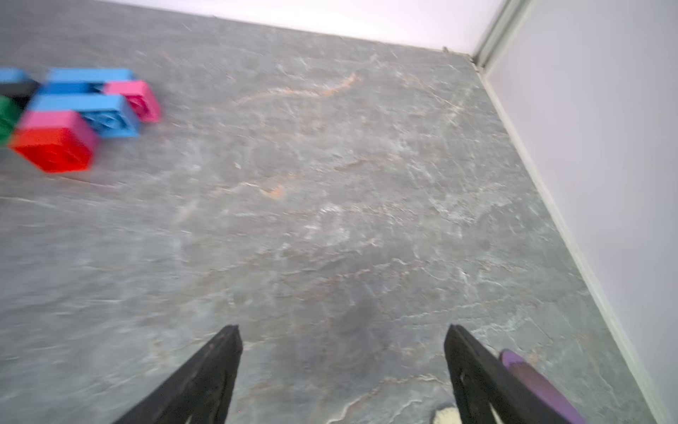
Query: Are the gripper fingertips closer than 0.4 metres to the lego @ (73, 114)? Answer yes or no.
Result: yes
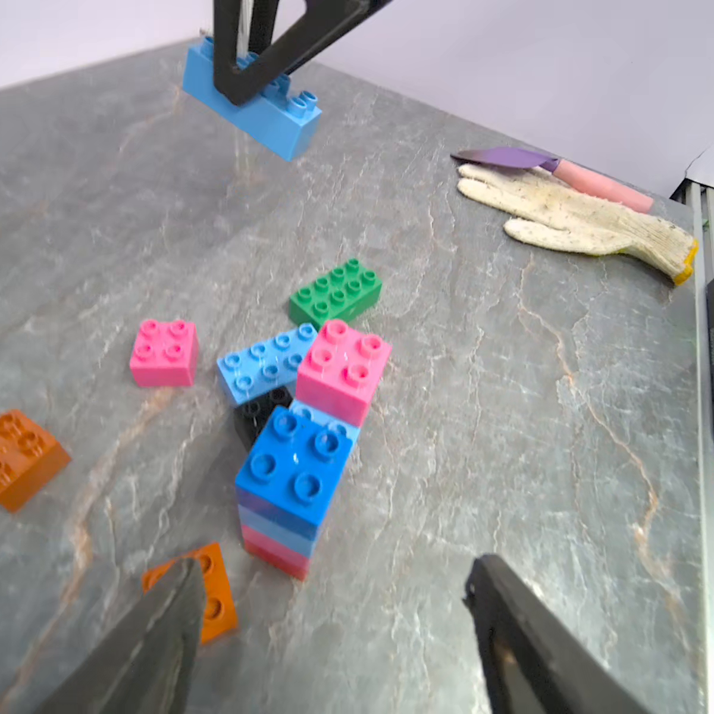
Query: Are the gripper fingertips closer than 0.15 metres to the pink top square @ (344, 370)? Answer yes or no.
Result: yes
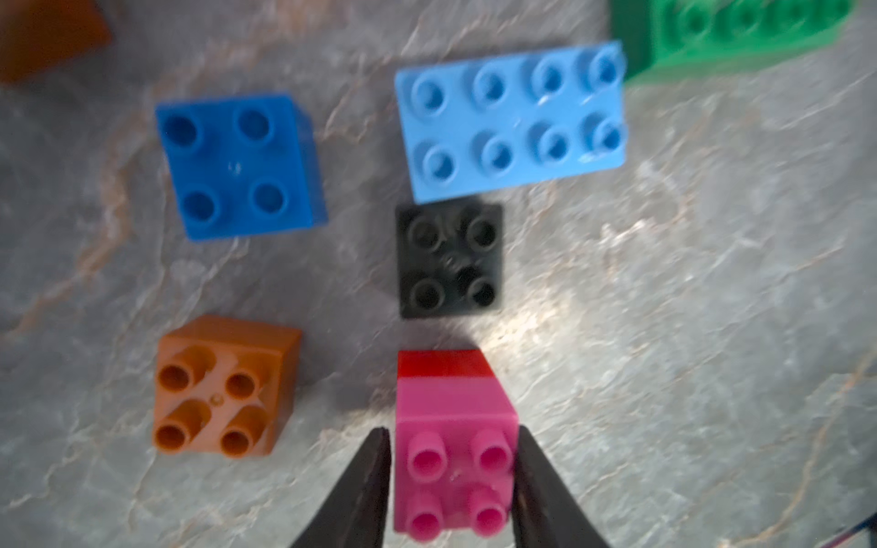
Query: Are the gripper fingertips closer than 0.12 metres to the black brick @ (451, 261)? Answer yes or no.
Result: yes
